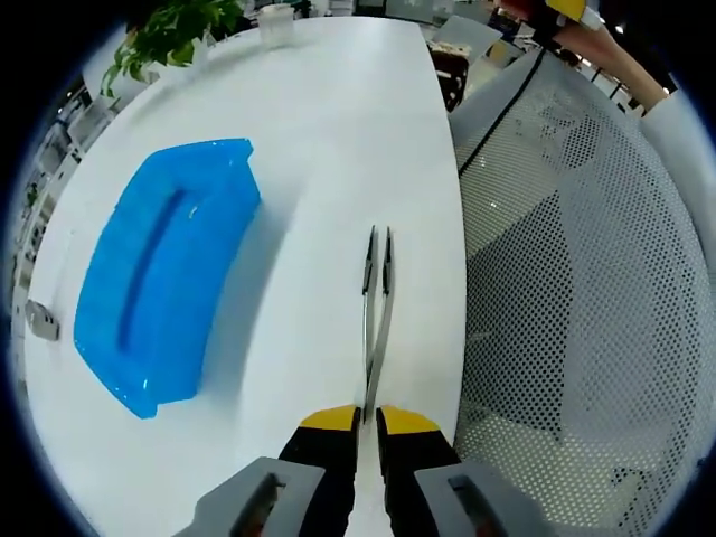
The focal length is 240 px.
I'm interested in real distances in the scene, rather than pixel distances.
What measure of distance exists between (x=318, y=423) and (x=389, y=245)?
110mm

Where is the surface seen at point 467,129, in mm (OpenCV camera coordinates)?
(107, -181, 201)

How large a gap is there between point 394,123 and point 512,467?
30.1 centimetres

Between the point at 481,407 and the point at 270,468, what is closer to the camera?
the point at 270,468

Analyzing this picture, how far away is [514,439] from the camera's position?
0.102 metres

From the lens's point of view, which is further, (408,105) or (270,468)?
(408,105)

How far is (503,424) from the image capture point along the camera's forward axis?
0.112 m

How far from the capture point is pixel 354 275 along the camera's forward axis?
0.469ft

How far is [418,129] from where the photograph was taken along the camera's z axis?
0.196 metres

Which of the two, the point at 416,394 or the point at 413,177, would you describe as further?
the point at 413,177

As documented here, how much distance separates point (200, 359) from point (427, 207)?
0.188m

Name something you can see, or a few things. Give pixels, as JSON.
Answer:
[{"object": "chair", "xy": [559, 281]}]

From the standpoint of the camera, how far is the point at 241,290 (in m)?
0.133

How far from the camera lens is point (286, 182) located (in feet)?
0.526

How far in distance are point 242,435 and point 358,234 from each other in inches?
5.89

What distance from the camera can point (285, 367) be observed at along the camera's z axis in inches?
4.85

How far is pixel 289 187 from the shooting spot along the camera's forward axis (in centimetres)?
15.9

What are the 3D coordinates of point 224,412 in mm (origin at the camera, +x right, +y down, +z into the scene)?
(-90, 74, 110)
